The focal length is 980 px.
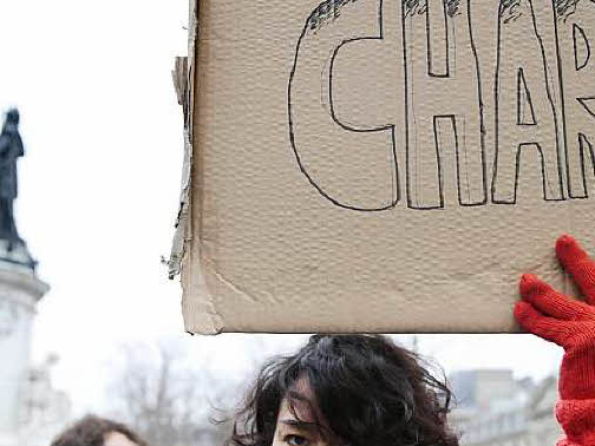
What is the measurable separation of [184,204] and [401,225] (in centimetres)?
36

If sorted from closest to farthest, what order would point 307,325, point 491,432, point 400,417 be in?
point 307,325
point 400,417
point 491,432

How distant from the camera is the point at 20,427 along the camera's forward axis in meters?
18.9

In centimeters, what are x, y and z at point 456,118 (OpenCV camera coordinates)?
(27, -18, 167)

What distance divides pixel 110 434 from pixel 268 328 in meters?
2.51

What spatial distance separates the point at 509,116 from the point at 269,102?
0.41m

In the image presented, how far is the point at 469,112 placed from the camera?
1.67 metres

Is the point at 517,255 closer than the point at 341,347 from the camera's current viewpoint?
Yes

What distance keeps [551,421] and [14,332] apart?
1832 inches

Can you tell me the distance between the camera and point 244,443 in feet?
7.24

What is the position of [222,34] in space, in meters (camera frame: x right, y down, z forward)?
(-0.13, -0.34, 1.74)

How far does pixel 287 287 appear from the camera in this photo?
1.60 m

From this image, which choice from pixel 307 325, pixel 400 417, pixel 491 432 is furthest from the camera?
pixel 491 432

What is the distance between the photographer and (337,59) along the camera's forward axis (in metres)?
1.72

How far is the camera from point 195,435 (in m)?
43.5

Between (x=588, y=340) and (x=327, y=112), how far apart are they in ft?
1.88

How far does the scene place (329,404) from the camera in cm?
193

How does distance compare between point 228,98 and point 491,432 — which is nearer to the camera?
point 228,98

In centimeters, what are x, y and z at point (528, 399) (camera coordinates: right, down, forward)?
(1670, 1281, 7196)

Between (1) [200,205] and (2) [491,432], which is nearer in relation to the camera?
(1) [200,205]

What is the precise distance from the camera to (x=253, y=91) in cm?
171

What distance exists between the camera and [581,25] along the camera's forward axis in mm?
1705

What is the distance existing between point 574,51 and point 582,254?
37cm
